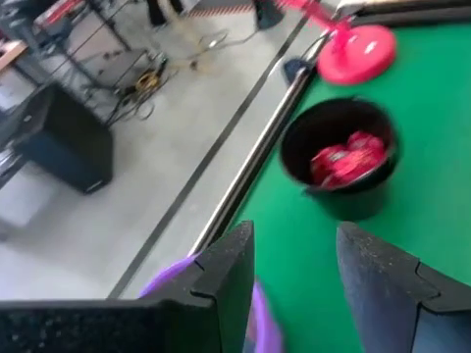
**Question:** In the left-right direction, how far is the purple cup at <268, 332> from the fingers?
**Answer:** My estimate is 10 mm to the left.

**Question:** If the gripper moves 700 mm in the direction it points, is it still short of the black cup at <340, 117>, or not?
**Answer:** Nope.

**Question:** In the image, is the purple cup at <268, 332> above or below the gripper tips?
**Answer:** In the image, the purple cup at <268, 332> is below the gripper tips.

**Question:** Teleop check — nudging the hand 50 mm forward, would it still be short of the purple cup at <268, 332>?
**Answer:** Yep.

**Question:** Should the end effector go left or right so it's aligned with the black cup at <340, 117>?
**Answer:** For the black cup at <340, 117>, it's right.

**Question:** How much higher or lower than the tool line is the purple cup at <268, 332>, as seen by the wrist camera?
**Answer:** 164 mm down in the tool frame.

